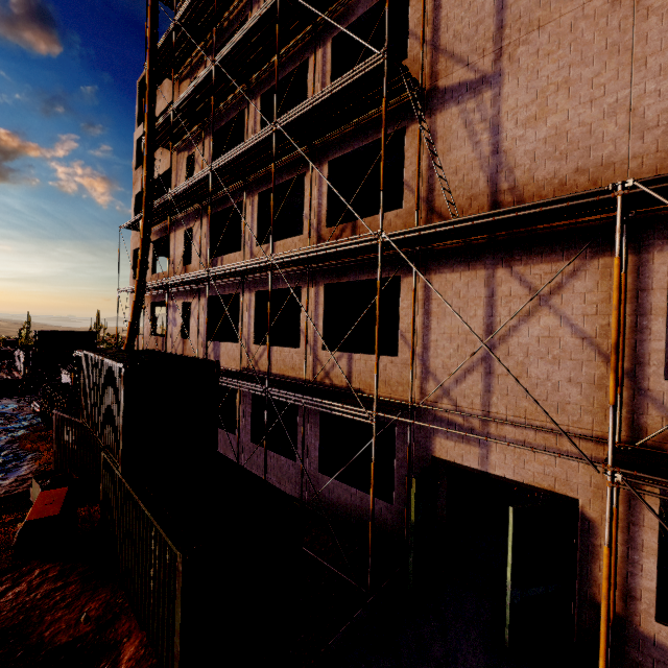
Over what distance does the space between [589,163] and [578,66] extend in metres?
1.93

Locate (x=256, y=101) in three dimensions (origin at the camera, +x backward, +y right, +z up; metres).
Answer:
(-13.84, -3.22, 9.63)

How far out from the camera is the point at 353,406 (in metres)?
8.14

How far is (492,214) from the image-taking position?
5902 mm

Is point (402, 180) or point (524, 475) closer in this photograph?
point (524, 475)

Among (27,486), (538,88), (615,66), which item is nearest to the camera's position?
(615,66)

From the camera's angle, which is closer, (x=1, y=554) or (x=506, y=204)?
(x=506, y=204)

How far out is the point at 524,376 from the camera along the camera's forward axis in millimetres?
6910

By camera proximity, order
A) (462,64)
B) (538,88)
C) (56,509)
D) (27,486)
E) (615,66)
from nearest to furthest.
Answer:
1. (615,66)
2. (538,88)
3. (462,64)
4. (56,509)
5. (27,486)

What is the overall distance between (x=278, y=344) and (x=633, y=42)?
17610 mm

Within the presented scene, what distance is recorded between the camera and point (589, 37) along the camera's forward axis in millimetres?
6266

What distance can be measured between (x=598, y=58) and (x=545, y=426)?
22.8ft

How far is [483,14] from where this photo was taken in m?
7.60

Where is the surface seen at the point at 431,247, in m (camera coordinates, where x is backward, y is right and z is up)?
(-8.12, 2.37, 2.09)

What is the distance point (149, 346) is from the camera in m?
21.9

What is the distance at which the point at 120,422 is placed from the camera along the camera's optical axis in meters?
8.20

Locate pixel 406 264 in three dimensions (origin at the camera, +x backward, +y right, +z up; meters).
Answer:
(-8.86, 1.92, 1.84)

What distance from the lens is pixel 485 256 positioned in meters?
7.48

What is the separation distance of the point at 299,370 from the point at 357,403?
3798 millimetres

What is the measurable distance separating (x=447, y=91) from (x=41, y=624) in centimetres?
1491

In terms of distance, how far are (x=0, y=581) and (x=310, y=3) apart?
58.8 feet

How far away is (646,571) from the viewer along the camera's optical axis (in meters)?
5.61

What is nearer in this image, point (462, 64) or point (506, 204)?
point (506, 204)
